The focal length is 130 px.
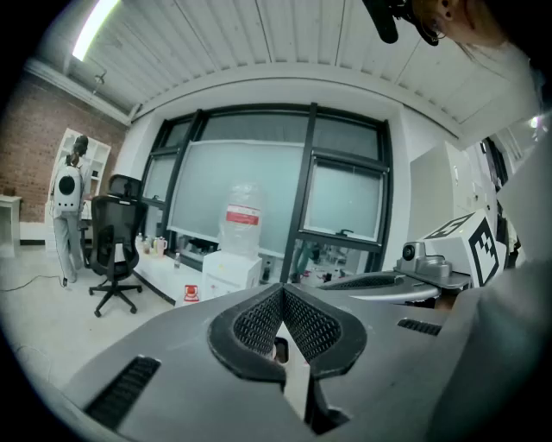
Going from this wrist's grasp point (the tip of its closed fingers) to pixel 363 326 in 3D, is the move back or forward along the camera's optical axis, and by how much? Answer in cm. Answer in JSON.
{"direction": "back", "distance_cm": 6.6}

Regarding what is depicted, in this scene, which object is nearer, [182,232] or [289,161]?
[289,161]

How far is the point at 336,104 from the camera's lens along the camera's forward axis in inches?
44.03

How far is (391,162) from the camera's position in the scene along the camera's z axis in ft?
3.32

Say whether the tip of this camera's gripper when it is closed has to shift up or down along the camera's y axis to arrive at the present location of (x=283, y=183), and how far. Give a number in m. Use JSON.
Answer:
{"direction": "up", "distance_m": 0.410}

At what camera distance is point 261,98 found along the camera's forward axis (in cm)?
124.9

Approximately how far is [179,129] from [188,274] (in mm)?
2289

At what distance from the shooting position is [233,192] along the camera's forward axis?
71.4cm

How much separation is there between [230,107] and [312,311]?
2143mm

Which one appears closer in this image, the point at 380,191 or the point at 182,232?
the point at 380,191

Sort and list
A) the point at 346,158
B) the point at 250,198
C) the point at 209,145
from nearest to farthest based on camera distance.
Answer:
the point at 250,198, the point at 346,158, the point at 209,145

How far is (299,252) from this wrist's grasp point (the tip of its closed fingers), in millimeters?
1256

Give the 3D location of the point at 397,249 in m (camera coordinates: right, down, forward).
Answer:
(1.114, 0.288, 0.954)

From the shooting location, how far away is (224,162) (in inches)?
54.24

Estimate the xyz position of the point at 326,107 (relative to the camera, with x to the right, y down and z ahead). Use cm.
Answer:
(56.0, -131.2, 119.2)

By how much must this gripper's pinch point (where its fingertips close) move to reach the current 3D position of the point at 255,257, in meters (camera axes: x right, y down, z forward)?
(-0.149, 0.185, 0.670)

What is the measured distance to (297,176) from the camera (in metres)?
1.24

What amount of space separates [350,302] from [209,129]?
7.476 feet

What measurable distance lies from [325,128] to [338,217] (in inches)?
40.42

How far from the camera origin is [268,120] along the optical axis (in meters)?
1.39

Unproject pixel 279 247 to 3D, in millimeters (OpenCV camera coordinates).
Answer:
(5, 272, 1242)

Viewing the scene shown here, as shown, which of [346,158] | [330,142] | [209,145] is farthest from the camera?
[209,145]

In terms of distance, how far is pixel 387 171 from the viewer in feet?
3.36

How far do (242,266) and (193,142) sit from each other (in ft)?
6.15

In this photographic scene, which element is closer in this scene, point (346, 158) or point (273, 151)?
point (346, 158)

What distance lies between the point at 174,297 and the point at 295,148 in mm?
2013

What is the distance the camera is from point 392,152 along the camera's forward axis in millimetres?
1013
